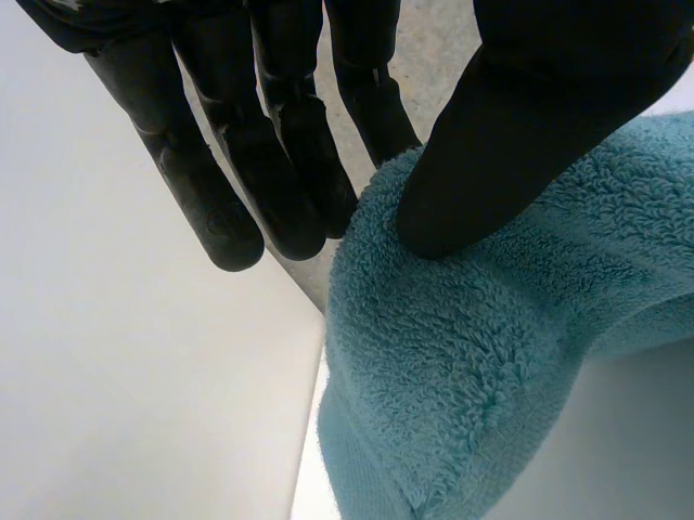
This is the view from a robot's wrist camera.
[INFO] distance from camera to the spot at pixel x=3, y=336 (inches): 9.3
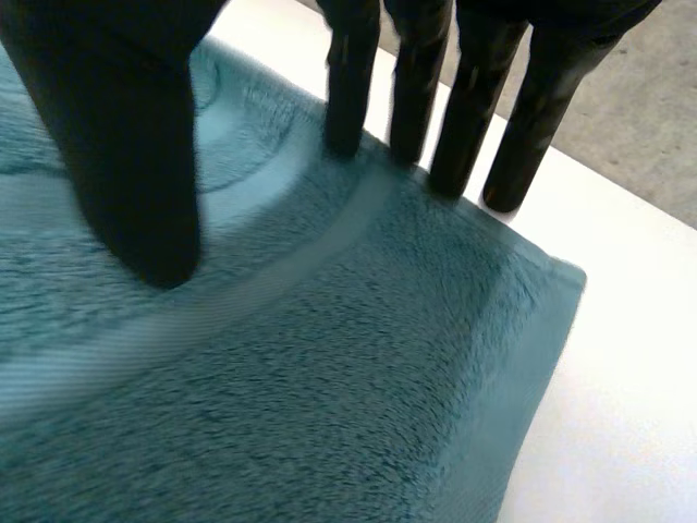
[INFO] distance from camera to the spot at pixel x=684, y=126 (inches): 17.1
